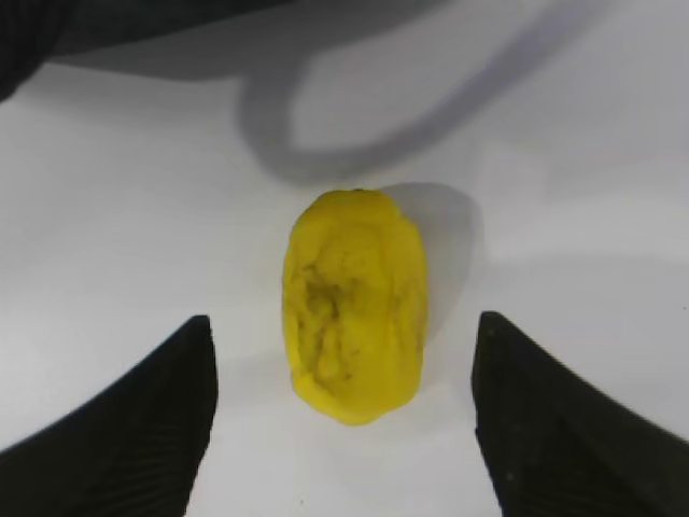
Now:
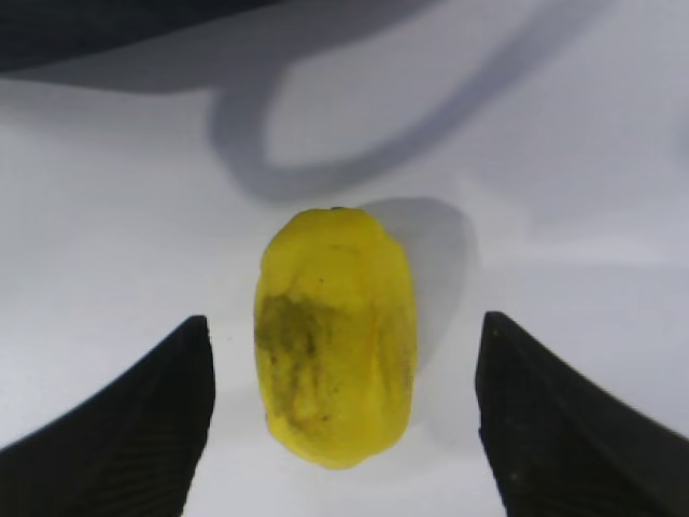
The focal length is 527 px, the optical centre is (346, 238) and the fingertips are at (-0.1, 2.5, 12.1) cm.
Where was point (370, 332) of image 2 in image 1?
[388, 300]
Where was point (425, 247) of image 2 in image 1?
[436, 228]
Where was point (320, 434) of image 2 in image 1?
[342, 392]
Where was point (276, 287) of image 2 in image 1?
[303, 258]
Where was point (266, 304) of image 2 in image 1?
[294, 273]
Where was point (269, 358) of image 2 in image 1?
[297, 322]
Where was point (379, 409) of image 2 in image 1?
[395, 370]
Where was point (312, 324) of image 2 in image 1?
[337, 292]
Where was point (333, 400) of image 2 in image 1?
[354, 360]
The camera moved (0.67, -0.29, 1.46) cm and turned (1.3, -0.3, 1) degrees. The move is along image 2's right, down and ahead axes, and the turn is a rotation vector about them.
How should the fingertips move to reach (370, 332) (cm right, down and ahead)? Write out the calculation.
Match in image 1: (388, 300)
Lens distortion: small
Corrected for the turn = (388, 300) rotated by (-1.3, 0.3, -1) degrees = (392, 311)
Shift in x = 392 − 370 = 22 px
Pixels from centre = 392 − 346 = 46 px
Depth = (focal length × move right − pixels from centre × move ahead) ÷ shift = (527 × 0.67 − 46 × 1.46) ÷ 22 = (353.09 − 67.16) ÷ 22 = 285.93 ÷ 22 = 13.0 cm
Right of the camera = (x − centre x) × depth ÷ focal length = (370 − 346) × 13.0 ÷ 527 = 0.6 cm
Down from the camera = (y − centre y) × depth ÷ focal length = (332 − 238) × 13.0 ÷ 527 = 2.3 cm
Offset = (right, down, depth) − fingertips = (0.6, 2.3, 13.0) − (-0.1, 2.5, 12.1) = (0.7, -0.2, 0.9) cm
If I closed now, would that point be between the fingertips? maybe
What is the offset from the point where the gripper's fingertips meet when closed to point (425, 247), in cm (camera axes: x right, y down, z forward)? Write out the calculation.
Match in image 1: (436, 228)
Lens distortion: small, but the shift is too small to rely on once the turn is undone
Estimated depth ≈ 17.1 cm
Right of the camera = (x − centre x) × depth ÷ focal length = (425 − 346) × 17.1 ÷ 527 = 2.6 cm
Down from the camera = (y − centre y) × depth ÷ focal length = (247 − 238) × 17.1 ÷ 527 = 0.3 cm
Offset = (right, down, depth) − fingertips = (2.6, 0.3, 17.1) − (-0.1, 2.5, 12.1) = (2.7, -2.2, 5.0) cm
If I closed now, would that point be between the fingertips? no
